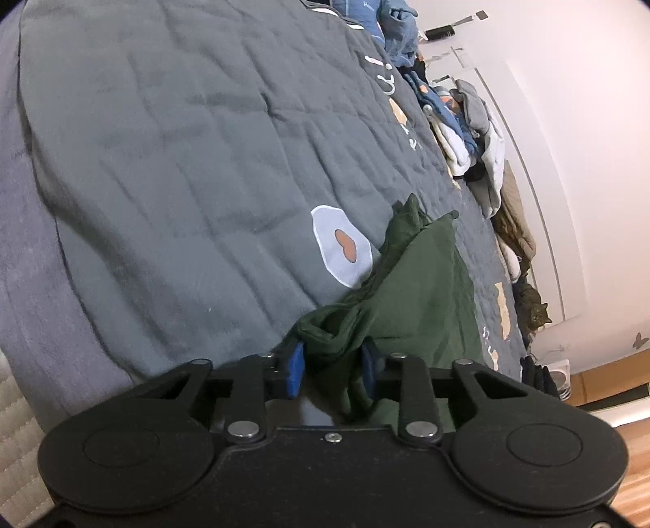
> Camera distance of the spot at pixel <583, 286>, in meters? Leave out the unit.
1.507
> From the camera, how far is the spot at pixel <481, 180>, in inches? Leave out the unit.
41.5
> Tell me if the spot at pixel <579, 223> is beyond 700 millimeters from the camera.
yes
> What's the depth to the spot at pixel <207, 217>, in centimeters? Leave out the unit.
13.7
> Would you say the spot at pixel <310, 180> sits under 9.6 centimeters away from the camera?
no
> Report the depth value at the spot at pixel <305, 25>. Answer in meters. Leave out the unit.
0.304
